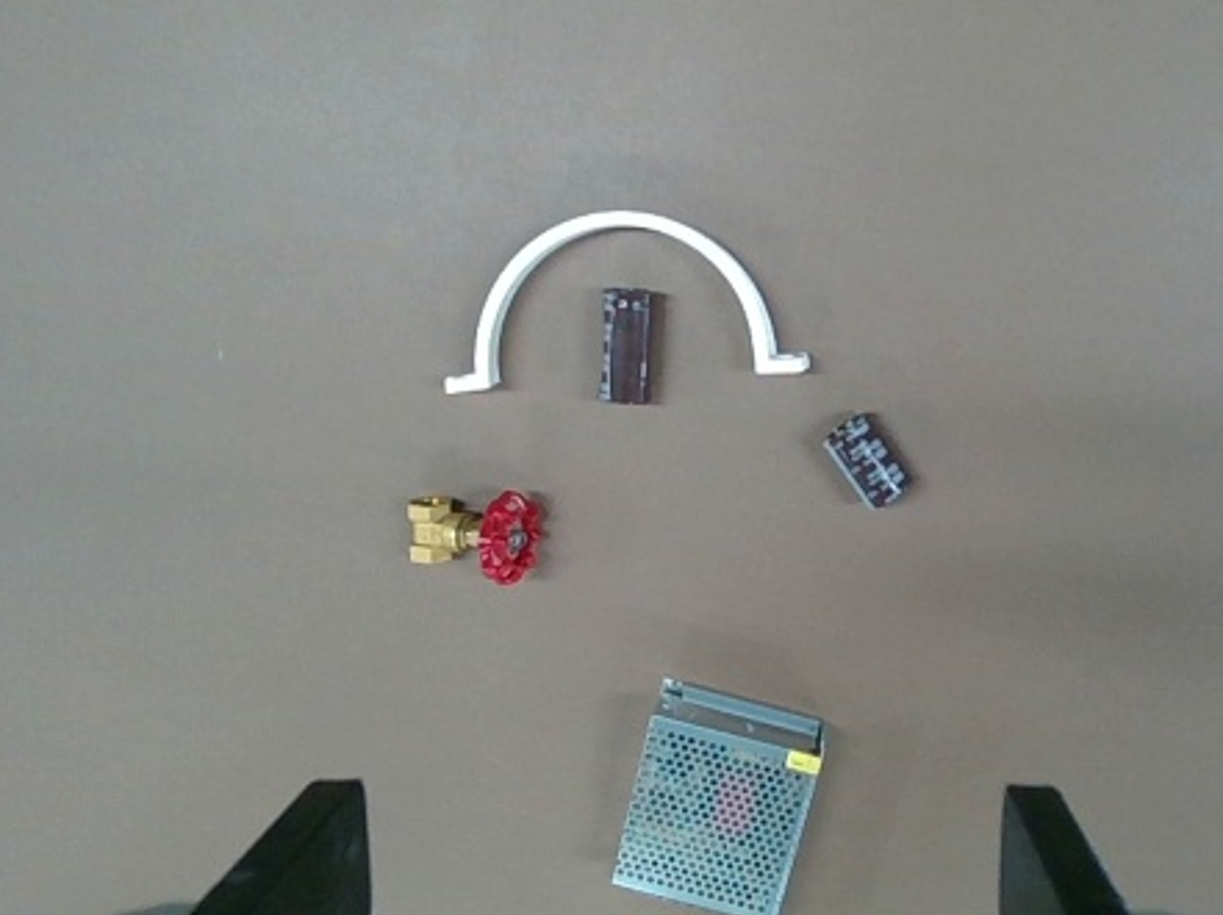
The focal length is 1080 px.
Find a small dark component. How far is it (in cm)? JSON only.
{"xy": [858, 442], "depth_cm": 57.8}
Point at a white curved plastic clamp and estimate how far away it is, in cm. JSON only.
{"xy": [772, 364], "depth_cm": 57.5}
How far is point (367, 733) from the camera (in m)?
0.655
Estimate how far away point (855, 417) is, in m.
0.581
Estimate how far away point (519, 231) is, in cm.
59.8
